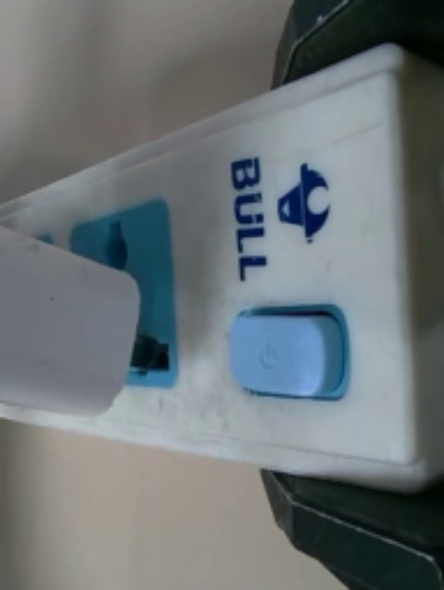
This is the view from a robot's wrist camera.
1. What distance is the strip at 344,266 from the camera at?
72 millimetres
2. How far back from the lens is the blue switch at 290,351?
73 millimetres
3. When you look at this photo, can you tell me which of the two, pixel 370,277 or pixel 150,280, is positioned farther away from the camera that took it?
Pixel 150,280
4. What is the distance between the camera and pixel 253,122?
81 millimetres
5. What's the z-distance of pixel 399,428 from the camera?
65 millimetres
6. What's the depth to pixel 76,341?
79 millimetres
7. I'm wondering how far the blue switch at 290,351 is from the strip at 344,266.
13 millimetres
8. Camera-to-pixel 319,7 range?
71 millimetres
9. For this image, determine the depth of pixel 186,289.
89 millimetres
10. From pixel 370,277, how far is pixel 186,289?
31 millimetres
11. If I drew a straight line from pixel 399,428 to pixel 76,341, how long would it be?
44 millimetres
